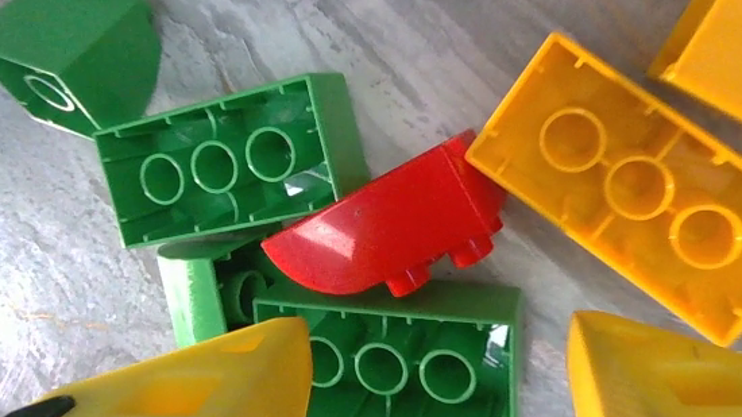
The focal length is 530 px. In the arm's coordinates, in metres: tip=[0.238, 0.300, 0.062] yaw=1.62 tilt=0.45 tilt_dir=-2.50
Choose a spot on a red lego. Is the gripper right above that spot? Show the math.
Red lego: pixel (433, 208)
Where the gripper would land: (482, 265)
Error right in the image ≈ -0.004 m
Error up in the image ≈ 0.021 m
Image right, in the arm's axes = (cos(yaw), sin(yaw)) = (cos(1.62), sin(1.62)) = (-0.049, 0.999)
Image up, in the arm's axes = (-sin(yaw), cos(yaw)) = (-0.999, -0.049)
Move = error right × image right + error up × image up = -0.004 × (-0.049, 0.999) + 0.021 × (-0.999, -0.049) = (-0.021, -0.005) m
New position = tip + move = (0.238, 0.300) + (-0.021, -0.005) = (0.217, 0.295) m
Length of the move = √((-0.021)² + (-0.005)²) = 0.022 m
Lined up (within 0.02 m)? 0.022 ≥ 0.02, so no
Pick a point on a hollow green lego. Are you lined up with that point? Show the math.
Hollow green lego: pixel (78, 45)
Where the gripper would land: (482, 265)
Error right in the image ≈ -0.094 m
Error up in the image ≈ 0.059 m
Image right, in the arm's axes = (cos(yaw), sin(yaw)) = (cos(1.62), sin(1.62)) = (-0.049, 0.999)
Image up, in the arm's axes = (-sin(yaw), cos(yaw)) = (-0.999, -0.049)
Move = error right × image right + error up × image up = -0.094 × (-0.049, 0.999) + 0.059 × (-0.999, -0.049) = (-0.054, -0.097) m
New position = tip + move = (0.238, 0.300) + (-0.054, -0.097) = (0.184, 0.203) m
Length of the move = √((-0.054)² + (-0.097)²) = 0.111 m
Lined up (within 0.02 m)? 0.111 ≥ 0.02, so no
